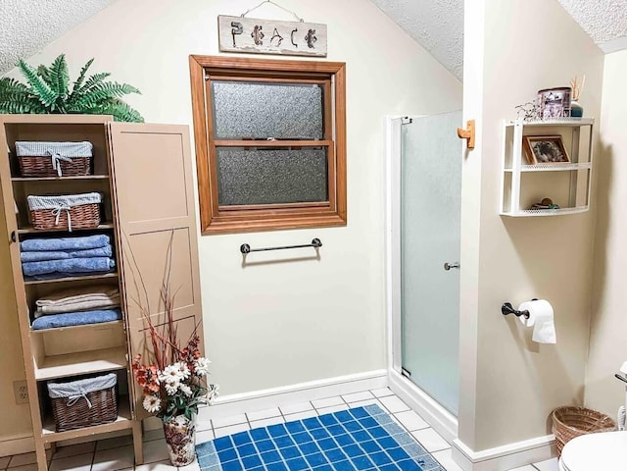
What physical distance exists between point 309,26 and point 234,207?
105cm

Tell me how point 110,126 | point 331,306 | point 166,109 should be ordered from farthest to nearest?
1. point 331,306
2. point 166,109
3. point 110,126

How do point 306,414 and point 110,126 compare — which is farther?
point 306,414

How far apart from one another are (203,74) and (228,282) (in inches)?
43.2

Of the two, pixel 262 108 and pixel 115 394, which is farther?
pixel 262 108

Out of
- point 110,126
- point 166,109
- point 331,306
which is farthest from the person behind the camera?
point 331,306

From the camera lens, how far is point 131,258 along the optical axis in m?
2.09

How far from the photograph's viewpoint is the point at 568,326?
2148mm

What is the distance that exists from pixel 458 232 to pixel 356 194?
27.2 inches

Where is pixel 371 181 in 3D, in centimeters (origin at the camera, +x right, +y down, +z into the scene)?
(34, -32, 278)

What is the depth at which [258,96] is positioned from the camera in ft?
8.50

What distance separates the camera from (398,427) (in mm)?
2506

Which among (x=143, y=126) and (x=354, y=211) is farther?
(x=354, y=211)

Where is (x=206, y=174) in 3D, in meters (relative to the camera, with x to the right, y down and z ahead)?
(-0.56, -0.32, 2.46)

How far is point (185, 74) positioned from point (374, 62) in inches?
41.3

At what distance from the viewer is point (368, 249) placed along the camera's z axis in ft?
9.29

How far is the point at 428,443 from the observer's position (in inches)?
93.0

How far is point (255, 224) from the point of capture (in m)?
2.58

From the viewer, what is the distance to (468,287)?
2023 millimetres

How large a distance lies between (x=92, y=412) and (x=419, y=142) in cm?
209

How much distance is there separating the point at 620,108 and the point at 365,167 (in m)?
1.26

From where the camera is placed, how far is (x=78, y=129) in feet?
7.20

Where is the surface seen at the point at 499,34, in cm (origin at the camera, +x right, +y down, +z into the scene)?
(73, -78, 184)
